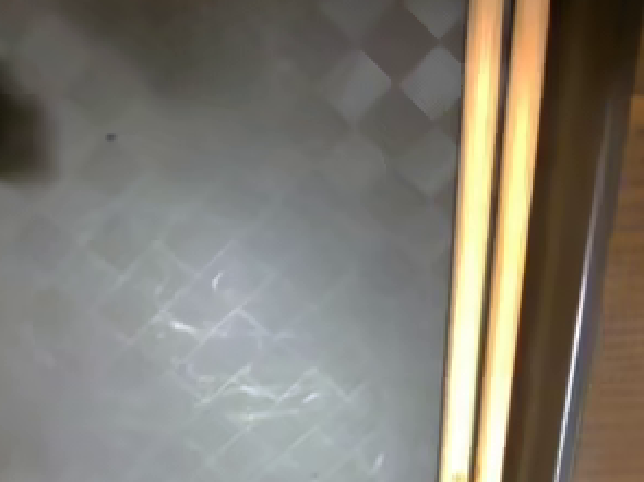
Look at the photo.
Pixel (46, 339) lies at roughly seven inches from the camera.
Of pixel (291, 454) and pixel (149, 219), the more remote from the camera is pixel (291, 454).
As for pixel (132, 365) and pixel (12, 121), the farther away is pixel (132, 365).
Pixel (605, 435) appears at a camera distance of eight inches.
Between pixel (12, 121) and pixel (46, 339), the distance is two inches.
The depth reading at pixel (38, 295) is seven inches.
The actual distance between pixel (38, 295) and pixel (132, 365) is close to one inch.
